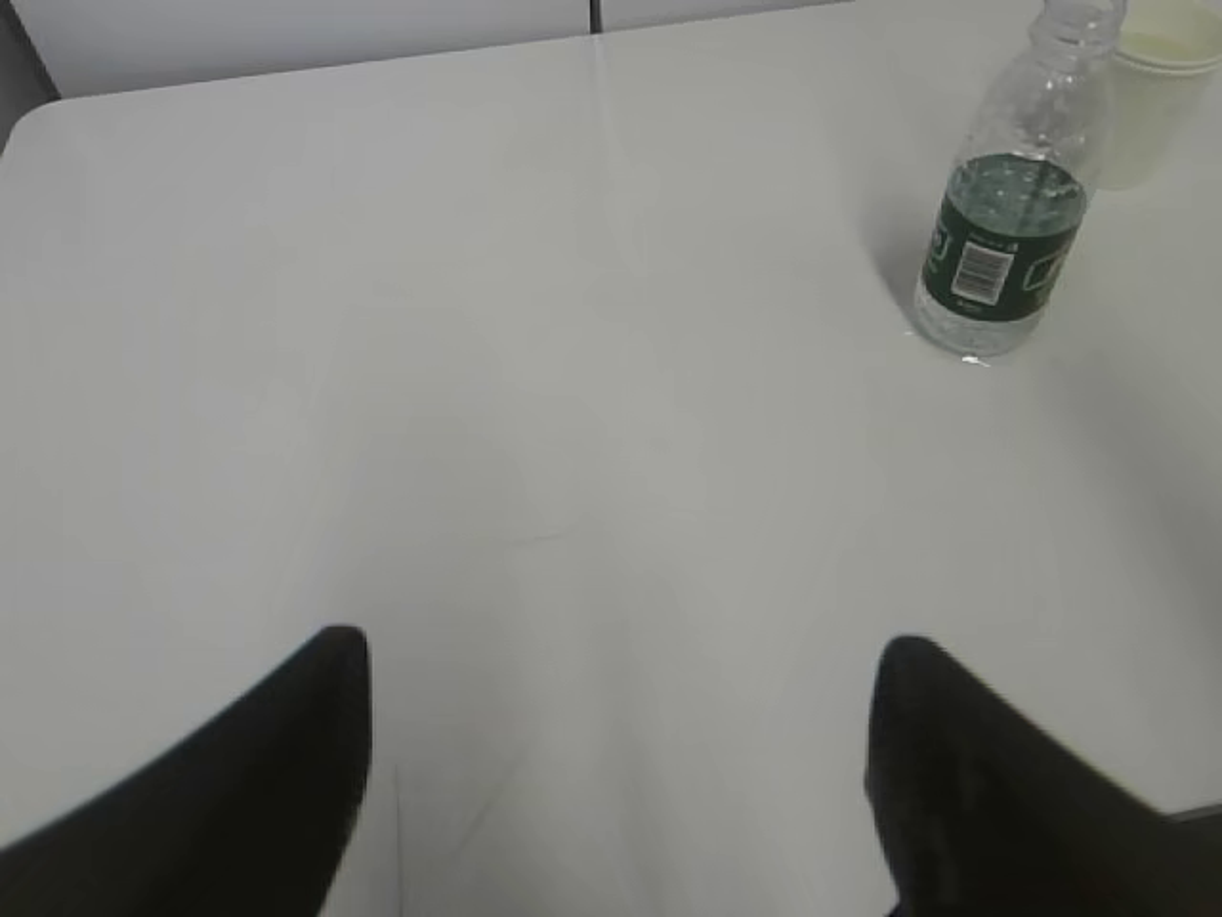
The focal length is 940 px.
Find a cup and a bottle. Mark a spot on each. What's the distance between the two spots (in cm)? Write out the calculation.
Cup: pixel (1165, 106), depth ~ 52.0 cm
Bottle: pixel (1003, 220), depth ~ 41.4 cm
Offset across the image ~ 15.8 cm
Depth offset = 52.0 - 41.4 = 10.6 cm
Distance = sqrt(offset across the image**2 + depth offset**2) = sqrt(15.8**2 + 10.6**2) = 19.0 cm
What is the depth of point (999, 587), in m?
0.391
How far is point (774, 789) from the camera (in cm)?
34.1
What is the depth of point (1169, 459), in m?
0.431
